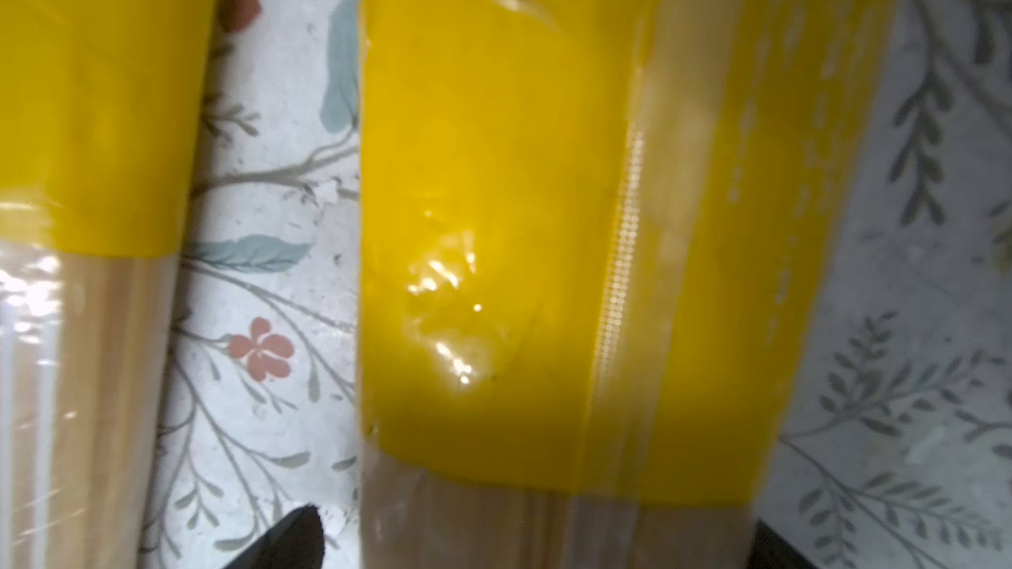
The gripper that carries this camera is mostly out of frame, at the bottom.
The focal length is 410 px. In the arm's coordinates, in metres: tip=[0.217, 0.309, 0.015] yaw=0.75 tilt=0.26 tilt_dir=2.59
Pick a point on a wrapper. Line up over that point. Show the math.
Wrapper: at (84, 22)
Where the gripper would land: (529, 514)
Offset right in the picture ≈ -0.066 m
Offset up in the picture ≈ 0.095 m
Picture right, in the arm's axes = (cos(yaw), sin(yaw)) = (cos(0.75), sin(0.75)) = (0.732, 0.682)
Picture up, in the arm's axes = (-sin(yaw), cos(yaw)) = (-0.682, 0.732)
Move = offset right × picture right + offset up × picture up = -0.066 × (0.732, 0.682) + 0.095 × (-0.682, 0.732) = (-0.113, 0.025) m
Target = tip + move = (0.217, 0.309) + (-0.113, 0.025) = (0.104, 0.334) m
Length of the move = √((-0.113)² + 0.025²) = 0.116 m
Already lined up (within 0.02 m)? 0.116 ≥ 0.02, so no
